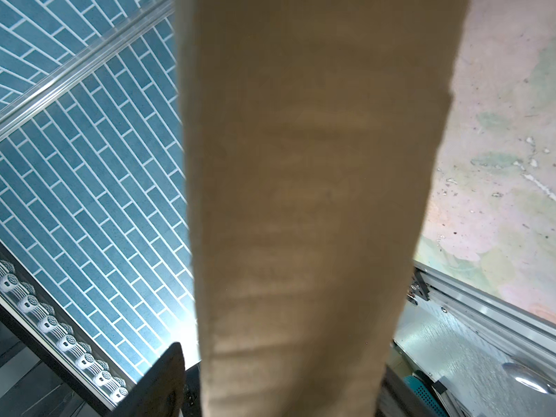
closest to cam between the spot at 117,82 and the spot at 388,345?

spot at 388,345

I'm wondering how far the spot at 117,82 is from the spot at 40,196. [metres] Number only.

0.376

Guess how far the spot at 11,211 is from the lens. [metres] Number only.

0.623

Is the camera closer to the spot at 20,85 than to the spot at 127,332?

Yes

Camera distance of the spot at 159,14 (metres)? Number only.

0.640

Give me the depth of the spot at 40,196. [metres] Number only.

0.635

Find the distance between the spot at 11,211 and the spot at 159,14. [metres] Number only.

0.662

